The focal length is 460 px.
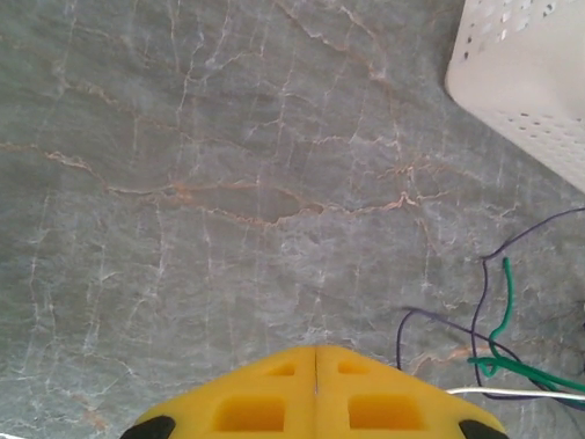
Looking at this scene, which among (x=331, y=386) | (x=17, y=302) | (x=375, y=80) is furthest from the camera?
(x=375, y=80)

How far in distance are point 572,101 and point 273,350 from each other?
0.168 meters

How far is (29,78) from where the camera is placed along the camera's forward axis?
157 millimetres

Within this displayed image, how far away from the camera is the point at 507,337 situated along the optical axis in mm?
303

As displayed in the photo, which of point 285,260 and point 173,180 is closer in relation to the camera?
point 173,180

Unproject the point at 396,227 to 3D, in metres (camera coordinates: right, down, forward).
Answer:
(0.057, 0.004, 0.247)

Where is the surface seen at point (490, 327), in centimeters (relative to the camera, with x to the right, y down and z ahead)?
(12.9, 7.0, 29.3)

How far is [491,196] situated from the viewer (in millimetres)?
289

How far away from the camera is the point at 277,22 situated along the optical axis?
20.4 cm

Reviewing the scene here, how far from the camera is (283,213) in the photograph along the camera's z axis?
0.689 ft

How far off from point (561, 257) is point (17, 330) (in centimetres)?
34.4

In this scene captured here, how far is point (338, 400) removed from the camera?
0.071 m

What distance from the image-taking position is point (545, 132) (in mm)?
234

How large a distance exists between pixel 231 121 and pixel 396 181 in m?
0.100

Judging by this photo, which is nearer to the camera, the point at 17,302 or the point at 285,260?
the point at 17,302

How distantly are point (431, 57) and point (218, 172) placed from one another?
148 millimetres

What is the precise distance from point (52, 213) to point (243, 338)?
0.303ft

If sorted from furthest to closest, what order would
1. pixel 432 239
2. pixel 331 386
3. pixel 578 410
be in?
1. pixel 578 410
2. pixel 432 239
3. pixel 331 386

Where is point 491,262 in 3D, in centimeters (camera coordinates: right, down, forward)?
(12.9, 2.8, 29.1)

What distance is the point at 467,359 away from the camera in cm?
28.1

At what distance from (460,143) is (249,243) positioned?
0.151 m

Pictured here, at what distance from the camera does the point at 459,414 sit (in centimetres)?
6.6
